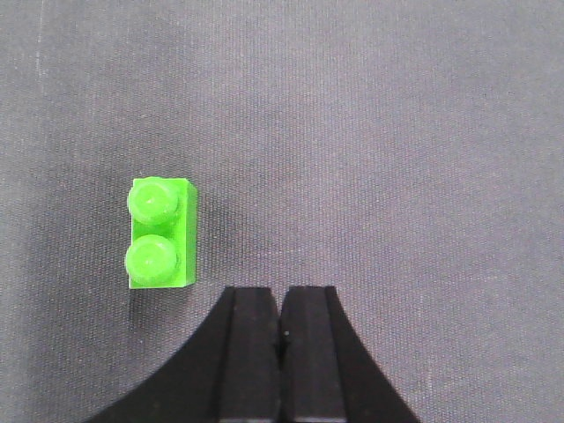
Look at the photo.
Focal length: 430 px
The green two-stud block located at (160, 233) is at a depth of 24.3 cm.
From where the picture was taken, the surface at (542, 345) is about 28.4 cm away.
Seen from the camera, the surface at (204, 189) lies at a depth of 28.8 cm.
The surface at (469, 233) is at a depth of 29.4 cm.
The surface at (49, 168) appears at a camera distance of 28.5 cm.
Relative to the camera, the surface at (389, 24) sits at a depth of 31.2 cm.
The surface at (428, 247) has a depth from the camera of 29.0 cm.
Seen from the camera, the surface at (538, 253) lies at a depth of 29.6 cm.
